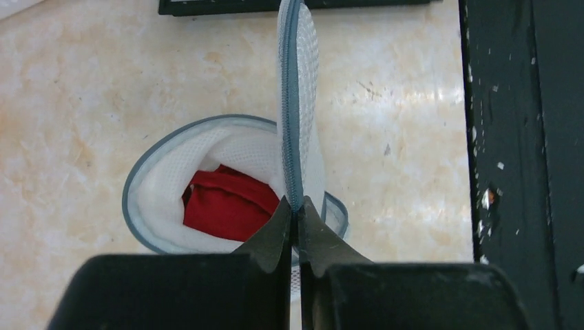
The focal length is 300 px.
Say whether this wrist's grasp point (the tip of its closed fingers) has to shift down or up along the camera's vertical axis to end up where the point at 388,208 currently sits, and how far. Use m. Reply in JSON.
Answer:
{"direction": "down", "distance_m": 0.025}

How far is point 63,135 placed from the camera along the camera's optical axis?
0.380m

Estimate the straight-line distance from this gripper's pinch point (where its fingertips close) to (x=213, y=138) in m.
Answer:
0.147

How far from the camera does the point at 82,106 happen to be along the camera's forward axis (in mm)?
379

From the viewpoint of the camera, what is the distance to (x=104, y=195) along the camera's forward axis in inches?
14.22

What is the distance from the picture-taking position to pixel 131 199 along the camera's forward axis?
257mm

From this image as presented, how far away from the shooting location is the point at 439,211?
0.972ft

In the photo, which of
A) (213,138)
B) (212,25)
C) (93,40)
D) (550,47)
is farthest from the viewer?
(93,40)

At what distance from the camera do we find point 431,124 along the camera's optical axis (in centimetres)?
30.6

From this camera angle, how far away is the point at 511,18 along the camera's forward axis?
300 millimetres

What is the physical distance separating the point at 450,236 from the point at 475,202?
0.042m

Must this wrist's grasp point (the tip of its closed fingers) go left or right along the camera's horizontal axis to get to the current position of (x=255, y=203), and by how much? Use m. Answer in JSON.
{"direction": "left", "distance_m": 0.038}

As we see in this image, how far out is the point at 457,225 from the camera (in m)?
0.292

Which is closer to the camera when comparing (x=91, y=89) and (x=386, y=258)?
(x=386, y=258)

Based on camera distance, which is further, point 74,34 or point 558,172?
point 74,34

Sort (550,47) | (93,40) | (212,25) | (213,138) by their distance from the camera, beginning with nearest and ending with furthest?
(213,138) < (550,47) < (212,25) < (93,40)

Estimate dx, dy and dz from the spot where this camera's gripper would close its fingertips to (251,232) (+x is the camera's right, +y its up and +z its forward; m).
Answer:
(-0.042, -0.042, 0.121)

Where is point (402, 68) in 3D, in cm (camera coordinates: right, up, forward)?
(11.3, 10.3, 31.7)

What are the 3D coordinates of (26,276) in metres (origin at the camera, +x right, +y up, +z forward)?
(-0.337, -0.139, 0.368)

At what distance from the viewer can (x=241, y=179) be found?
27.7cm

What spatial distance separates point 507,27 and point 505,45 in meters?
0.019

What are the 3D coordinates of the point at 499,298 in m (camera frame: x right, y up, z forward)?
(0.021, -0.014, 0.030)

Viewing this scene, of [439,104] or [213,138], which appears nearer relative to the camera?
[213,138]

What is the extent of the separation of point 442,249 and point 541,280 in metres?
0.088

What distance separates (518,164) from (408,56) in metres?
0.154

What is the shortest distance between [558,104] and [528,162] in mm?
62

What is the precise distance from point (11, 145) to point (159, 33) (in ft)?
0.823
